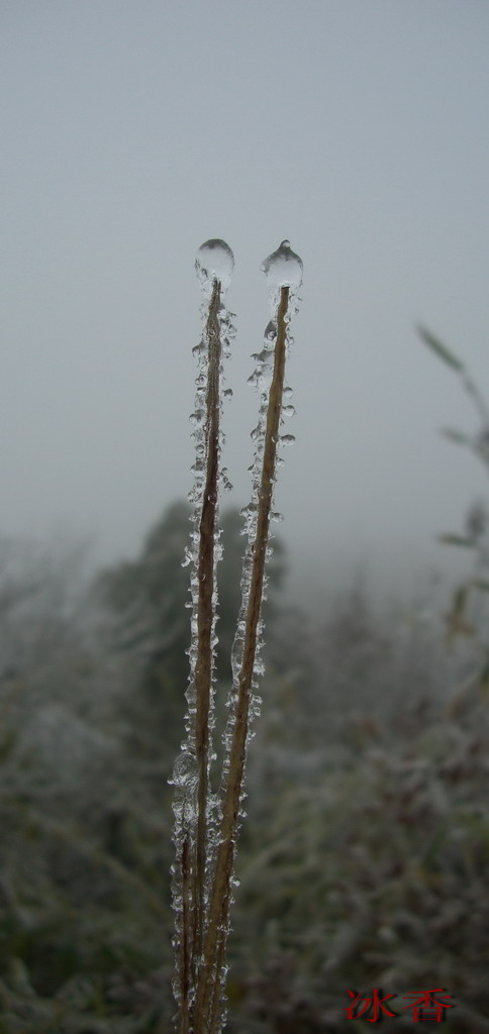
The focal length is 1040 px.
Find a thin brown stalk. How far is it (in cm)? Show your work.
Position in the image: (208, 611)
Edges: (192, 967), (218, 281)
Size in pixels = √((218 - 192)² + (967 - 281)²) = 686 px
True size ≈ 7.5 cm
Distance = focal length · true size / size in pixels = 1040 · 7.5 / 686 = 11.4 cm
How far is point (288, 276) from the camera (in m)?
0.113
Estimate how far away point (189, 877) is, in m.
0.112
